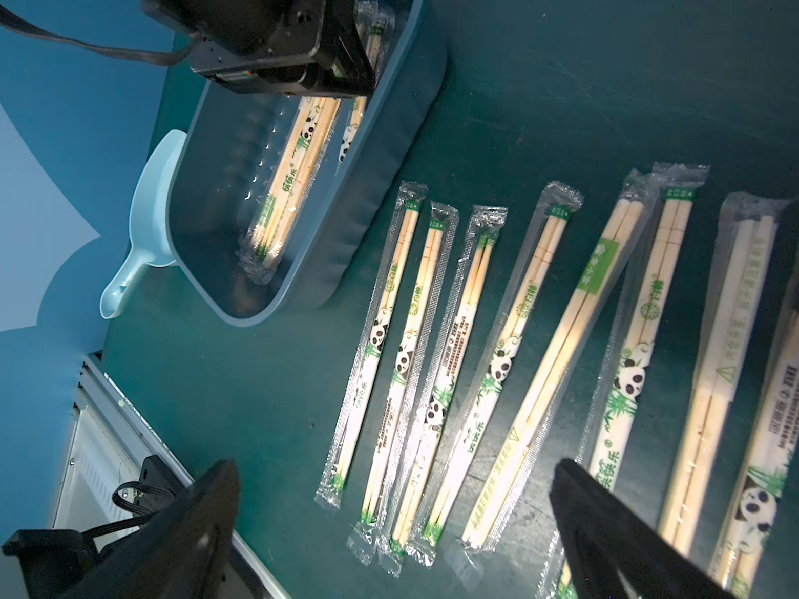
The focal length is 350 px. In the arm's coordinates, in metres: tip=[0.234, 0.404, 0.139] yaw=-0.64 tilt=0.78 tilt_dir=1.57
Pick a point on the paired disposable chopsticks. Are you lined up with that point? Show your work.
Paired disposable chopsticks: at (500, 366)
Where the gripper would land if lowered vertically: (499, 414)
Offset right in the picture ~ 0.002 m
Offset up in the picture ~ 0.027 m
Picture right, in the arm's axes = (cos(yaw), sin(yaw)) = (cos(-0.64), sin(-0.64)) = (0.802, -0.597)
Picture up, in the arm's axes = (-sin(yaw), cos(yaw)) = (0.597, 0.802)
Move = offset right * picture right + offset up * picture up = 0.002 * (0.802, -0.597) + 0.027 * (0.597, 0.802) = (0.018, 0.020) m
Goal = tip + move = (0.234, 0.404) + (0.018, 0.020) = (0.252, 0.424) m
Length of the move = sqrt(0.018**2 + 0.020**2) = 0.027 m
Lined up (within 0.02 m)? 0.027 >= 0.02, so no
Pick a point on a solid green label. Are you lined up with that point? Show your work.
Solid green label: at (601, 265)
Where the gripper would land if lowered vertically: (499, 414)
Offset right in the picture ~ 0.056 m
Offset up in the picture ~ 0.077 m
Picture right, in the arm's axes = (cos(yaw), sin(yaw)) = (cos(-0.64), sin(-0.64)) = (0.802, -0.597)
Picture up, in the arm's axes = (-sin(yaw), cos(yaw)) = (0.597, 0.802)
Move = offset right * picture right + offset up * picture up = 0.056 * (0.802, -0.597) + 0.077 * (0.597, 0.802) = (0.091, 0.028) m
Goal = tip + move = (0.234, 0.404) + (0.091, 0.028) = (0.325, 0.432) m
Length of the move = sqrt(0.091**2 + 0.028**2) = 0.095 m
Lined up (within 0.02 m)? 0.095 >= 0.02, so no
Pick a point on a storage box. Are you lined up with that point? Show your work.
Storage box: at (368, 209)
Where the gripper would land if lowered vertically: (499, 414)
Offset right in the picture ~ -0.078 m
Offset up in the picture ~ 0.124 m
Picture right, in the arm's axes = (cos(yaw), sin(yaw)) = (cos(-0.64), sin(-0.64)) = (0.802, -0.597)
Picture up, in the arm's axes = (-sin(yaw), cos(yaw)) = (0.597, 0.802)
Move = offset right * picture right + offset up * picture up = -0.078 * (0.802, -0.597) + 0.124 * (0.597, 0.802) = (0.011, 0.146) m
Goal = tip + move = (0.234, 0.404) + (0.011, 0.146) = (0.245, 0.550) m
Length of the move = sqrt(0.011**2 + 0.146**2) = 0.146 m
Lined up (within 0.02 m)? 0.146 >= 0.02, so no
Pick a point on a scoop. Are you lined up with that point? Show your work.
Scoop: at (151, 212)
Where the gripper would land if lowered vertically: (499, 414)
Offset right in the picture ~ -0.383 m
Offset up in the picture ~ 0.178 m
Picture right, in the arm's axes = (cos(yaw), sin(yaw)) = (cos(-0.64), sin(-0.64)) = (0.802, -0.597)
Picture up, in the arm's axes = (-sin(yaw), cos(yaw)) = (0.597, 0.802)
Move = offset right * picture right + offset up * picture up = -0.383 * (0.802, -0.597) + 0.178 * (0.597, 0.802) = (-0.201, 0.371) m
Goal = tip + move = (0.234, 0.404) + (-0.201, 0.371) = (0.033, 0.775) m
Length of the move = sqrt((-0.201)**2 + 0.371**2) = 0.422 m
Lined up (within 0.02 m)? 0.422 >= 0.02, so no
